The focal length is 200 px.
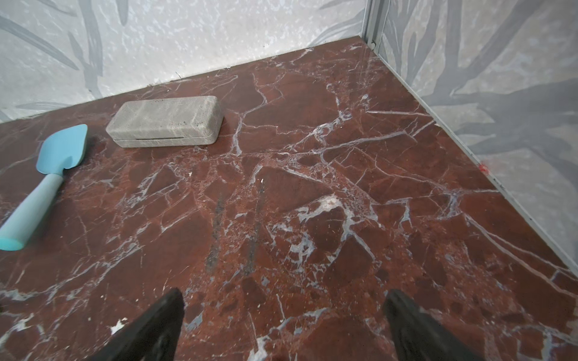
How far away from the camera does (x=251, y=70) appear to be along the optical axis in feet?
1.295

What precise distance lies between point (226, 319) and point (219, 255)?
5.6cm

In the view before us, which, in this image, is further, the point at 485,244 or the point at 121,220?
the point at 121,220

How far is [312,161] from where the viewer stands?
26.6 centimetres

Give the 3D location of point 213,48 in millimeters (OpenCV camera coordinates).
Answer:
(-141, -259, 423)

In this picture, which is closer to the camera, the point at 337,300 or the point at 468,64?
the point at 337,300

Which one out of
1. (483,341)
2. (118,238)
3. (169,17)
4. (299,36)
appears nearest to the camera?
(483,341)

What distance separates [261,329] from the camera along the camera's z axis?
0.177 m

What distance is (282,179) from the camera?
0.842 ft

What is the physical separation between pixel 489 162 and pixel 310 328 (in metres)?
0.297

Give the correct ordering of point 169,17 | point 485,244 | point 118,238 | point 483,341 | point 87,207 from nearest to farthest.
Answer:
1. point 483,341
2. point 485,244
3. point 118,238
4. point 87,207
5. point 169,17

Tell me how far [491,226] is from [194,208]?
31.8 centimetres

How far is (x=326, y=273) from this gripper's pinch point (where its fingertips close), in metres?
0.114

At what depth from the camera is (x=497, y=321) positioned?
0.530ft

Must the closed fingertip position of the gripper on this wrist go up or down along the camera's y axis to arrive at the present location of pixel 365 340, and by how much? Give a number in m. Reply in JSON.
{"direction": "down", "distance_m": 0.070}

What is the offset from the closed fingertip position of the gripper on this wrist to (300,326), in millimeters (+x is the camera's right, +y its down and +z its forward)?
(17, 66, 81)

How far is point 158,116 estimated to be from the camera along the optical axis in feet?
0.972

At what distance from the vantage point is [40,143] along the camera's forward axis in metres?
0.356

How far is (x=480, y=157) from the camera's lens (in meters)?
0.274

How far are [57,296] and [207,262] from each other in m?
0.162

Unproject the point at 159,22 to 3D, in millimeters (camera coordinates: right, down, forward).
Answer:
(-225, -276, 375)

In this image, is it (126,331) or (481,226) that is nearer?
(126,331)

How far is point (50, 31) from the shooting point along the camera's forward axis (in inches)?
13.96

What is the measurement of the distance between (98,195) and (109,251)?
0.089m

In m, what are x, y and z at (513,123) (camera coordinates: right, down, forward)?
(0.268, -0.063, 0.234)

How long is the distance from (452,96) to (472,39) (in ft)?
0.216

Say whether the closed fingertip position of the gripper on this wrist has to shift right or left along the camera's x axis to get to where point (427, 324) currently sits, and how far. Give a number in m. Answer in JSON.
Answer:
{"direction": "right", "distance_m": 0.050}
